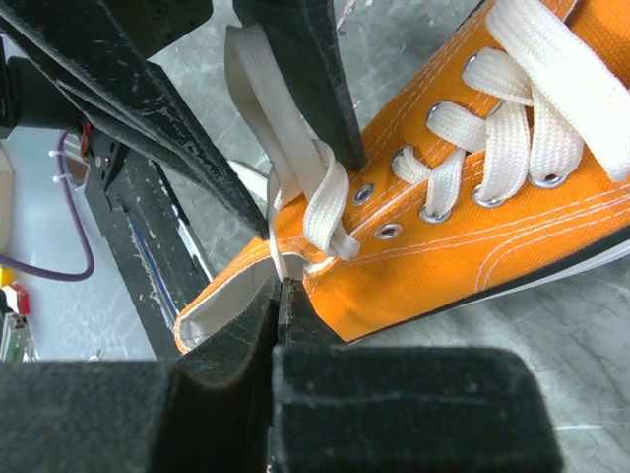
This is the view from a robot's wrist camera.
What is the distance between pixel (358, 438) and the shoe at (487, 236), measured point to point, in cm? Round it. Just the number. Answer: 11
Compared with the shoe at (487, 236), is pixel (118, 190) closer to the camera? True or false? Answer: false
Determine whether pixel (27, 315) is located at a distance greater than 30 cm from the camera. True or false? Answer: true
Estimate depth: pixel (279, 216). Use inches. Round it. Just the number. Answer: 6
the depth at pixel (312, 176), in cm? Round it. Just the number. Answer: 14
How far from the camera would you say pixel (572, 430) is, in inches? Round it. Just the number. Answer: 6
